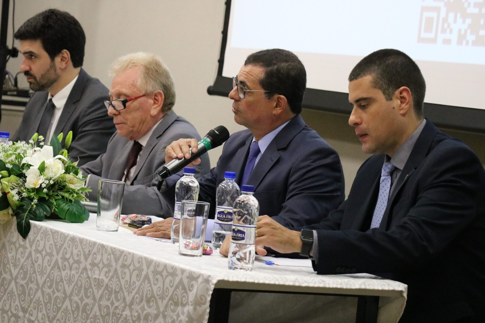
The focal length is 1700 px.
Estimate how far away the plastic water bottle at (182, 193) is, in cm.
452.9
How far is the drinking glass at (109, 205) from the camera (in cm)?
425.0
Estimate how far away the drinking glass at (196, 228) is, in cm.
398.8
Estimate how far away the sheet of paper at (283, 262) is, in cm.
413.5
